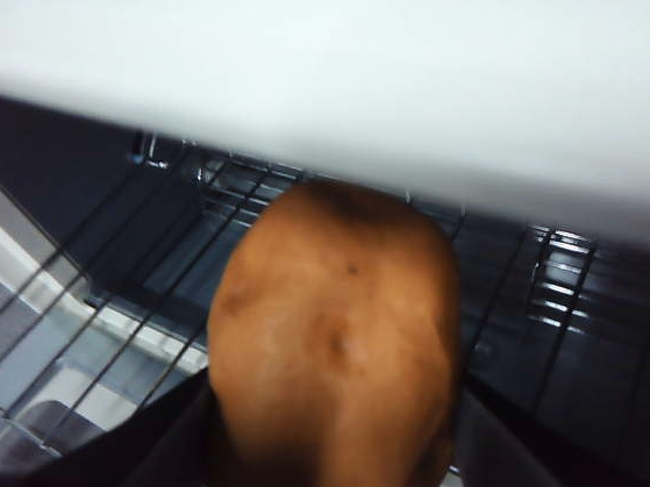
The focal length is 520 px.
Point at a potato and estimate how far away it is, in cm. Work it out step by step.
Pixel: (334, 319)
Opposite edges: (211, 367), (458, 373)
Size in the image = √((458 − 211)² + (373 − 367)²) = 247 px
Real size ≈ 5.1 cm
Distance from the camera = focal length × real size ÷ size in the image = 520 × 5.1 ÷ 247 = 10.7 cm
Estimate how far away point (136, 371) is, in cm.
22.5
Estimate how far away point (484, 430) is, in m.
0.110
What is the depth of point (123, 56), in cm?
6.6
